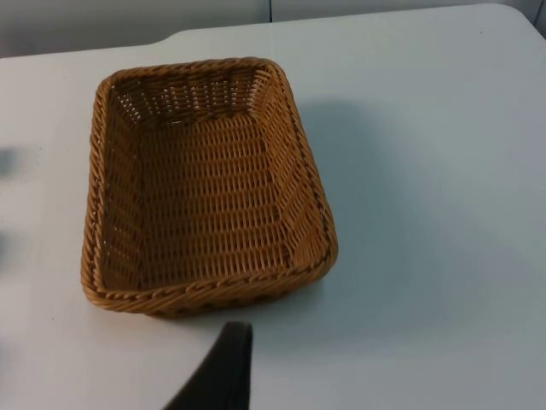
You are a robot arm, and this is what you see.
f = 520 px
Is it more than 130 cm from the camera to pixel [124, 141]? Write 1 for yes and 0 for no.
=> 0
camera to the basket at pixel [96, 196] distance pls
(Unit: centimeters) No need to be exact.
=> 44
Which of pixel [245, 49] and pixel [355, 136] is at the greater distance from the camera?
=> pixel [245, 49]
